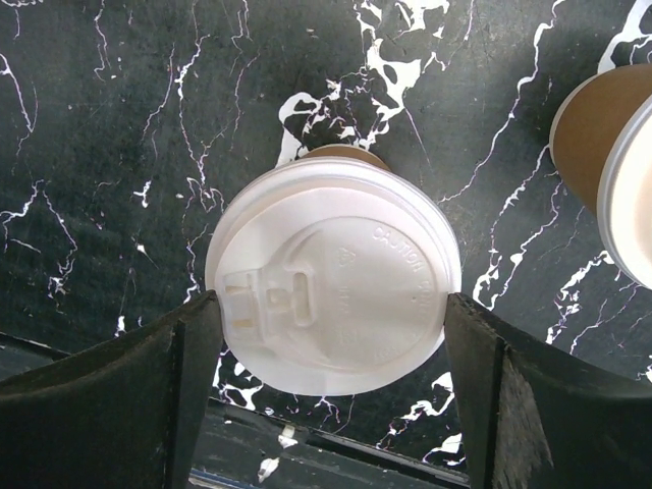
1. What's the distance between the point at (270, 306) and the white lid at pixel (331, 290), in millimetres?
21 millimetres
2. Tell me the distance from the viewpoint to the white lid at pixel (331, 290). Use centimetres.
14.2 centimetres
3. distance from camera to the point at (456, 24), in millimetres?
203 millimetres
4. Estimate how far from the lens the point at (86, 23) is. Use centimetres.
21.7 centimetres
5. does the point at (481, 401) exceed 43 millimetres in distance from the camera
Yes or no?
yes
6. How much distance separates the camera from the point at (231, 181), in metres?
0.244 metres
